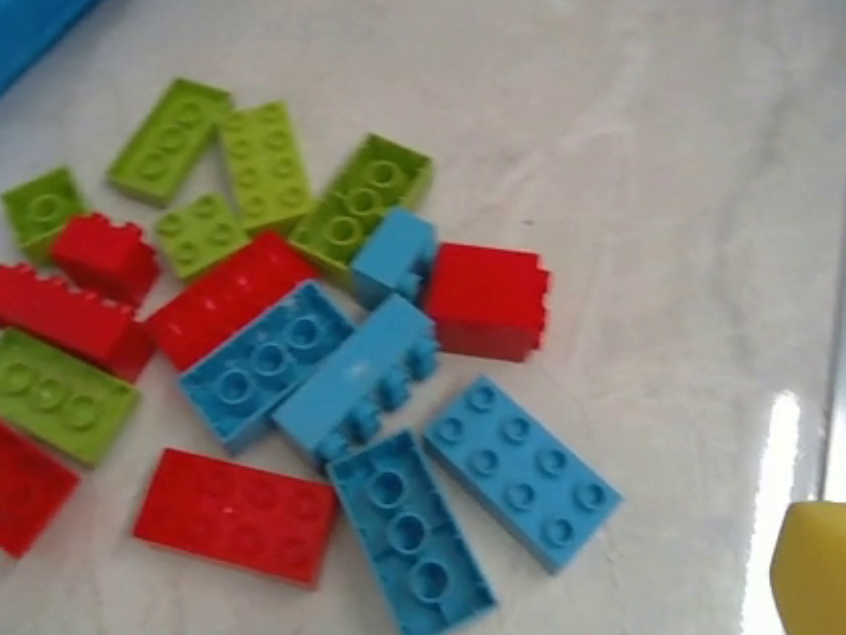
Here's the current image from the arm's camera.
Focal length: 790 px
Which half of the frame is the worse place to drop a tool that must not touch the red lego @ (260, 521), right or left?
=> Left.
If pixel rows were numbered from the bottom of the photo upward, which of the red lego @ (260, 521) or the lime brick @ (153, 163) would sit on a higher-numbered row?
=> The lime brick.
